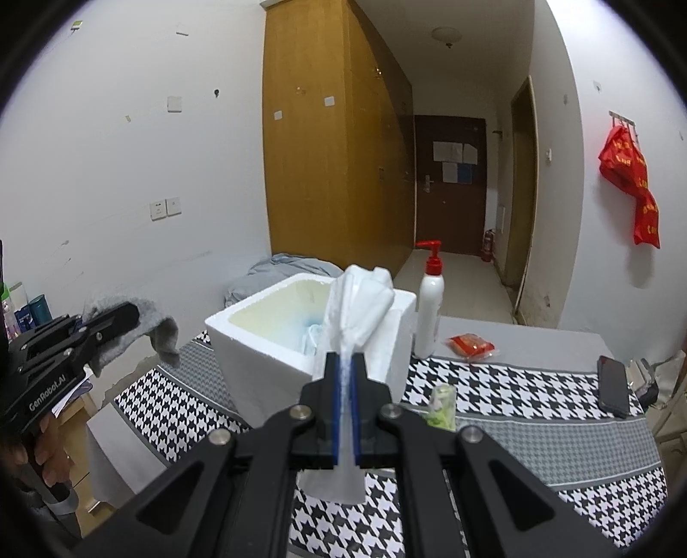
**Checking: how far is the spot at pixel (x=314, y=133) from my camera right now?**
It's roughly 4.4 ft from the lens.

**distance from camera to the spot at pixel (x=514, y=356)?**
1.4 ft.

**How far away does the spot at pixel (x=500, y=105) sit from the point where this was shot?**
Around 7.4 ft.

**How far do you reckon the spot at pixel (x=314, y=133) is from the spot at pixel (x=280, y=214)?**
The distance is about 1.9 ft.

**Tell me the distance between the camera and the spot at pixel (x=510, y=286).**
I'd estimate 8.2 ft.

